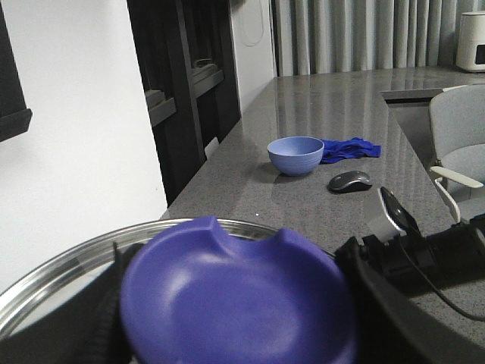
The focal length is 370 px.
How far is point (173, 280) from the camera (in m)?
0.090
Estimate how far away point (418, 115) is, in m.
1.779
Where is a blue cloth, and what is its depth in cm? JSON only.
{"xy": [337, 151], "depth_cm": 102.2}
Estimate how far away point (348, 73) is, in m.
2.330
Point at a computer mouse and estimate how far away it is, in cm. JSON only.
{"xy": [352, 181], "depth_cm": 82.9}
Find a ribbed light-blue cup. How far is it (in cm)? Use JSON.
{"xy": [304, 158], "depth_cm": 89.8}
